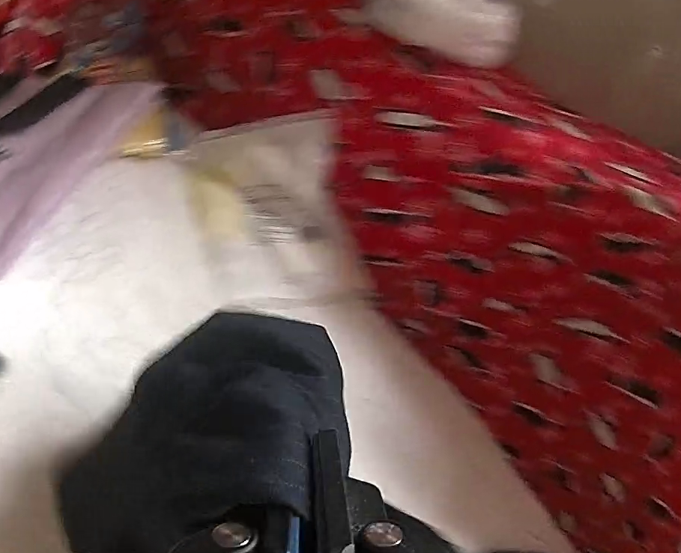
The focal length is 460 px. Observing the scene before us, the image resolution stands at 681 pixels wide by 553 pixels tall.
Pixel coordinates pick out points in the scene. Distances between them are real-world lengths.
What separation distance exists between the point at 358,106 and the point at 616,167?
0.229 metres

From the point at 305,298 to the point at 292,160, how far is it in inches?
5.12

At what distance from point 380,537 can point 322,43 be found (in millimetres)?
425

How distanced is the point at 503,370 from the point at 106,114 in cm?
42.7

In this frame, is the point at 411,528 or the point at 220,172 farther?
the point at 220,172

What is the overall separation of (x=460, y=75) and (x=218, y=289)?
0.282m

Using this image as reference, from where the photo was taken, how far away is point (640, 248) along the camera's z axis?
29.2cm

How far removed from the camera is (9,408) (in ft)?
0.738

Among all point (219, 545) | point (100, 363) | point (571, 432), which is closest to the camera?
point (219, 545)

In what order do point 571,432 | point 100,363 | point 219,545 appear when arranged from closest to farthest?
1. point 219,545
2. point 100,363
3. point 571,432

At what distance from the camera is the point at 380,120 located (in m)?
0.385

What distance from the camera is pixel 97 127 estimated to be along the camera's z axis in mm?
353

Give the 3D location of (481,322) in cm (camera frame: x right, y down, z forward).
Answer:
(12.3, 3.8, 38.6)

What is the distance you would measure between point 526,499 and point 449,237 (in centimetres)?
27.0

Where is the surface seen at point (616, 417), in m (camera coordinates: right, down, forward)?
(0.246, 0.116, 0.337)

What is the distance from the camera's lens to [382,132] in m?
0.384

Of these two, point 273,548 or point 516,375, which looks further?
point 516,375

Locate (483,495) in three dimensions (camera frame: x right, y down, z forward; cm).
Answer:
(13.1, 19.1, 36.3)

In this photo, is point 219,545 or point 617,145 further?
point 617,145

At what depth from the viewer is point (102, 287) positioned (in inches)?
12.15

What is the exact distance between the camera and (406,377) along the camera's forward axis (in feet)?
1.317

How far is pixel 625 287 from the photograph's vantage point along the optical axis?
305 millimetres

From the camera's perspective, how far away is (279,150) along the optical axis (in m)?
0.411
